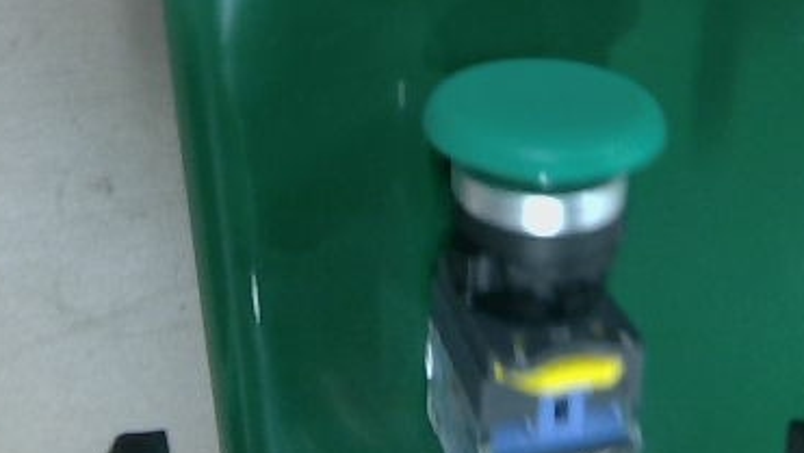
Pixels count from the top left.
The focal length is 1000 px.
The maximum extent of the green-capped button is roughly 0.042 metres.
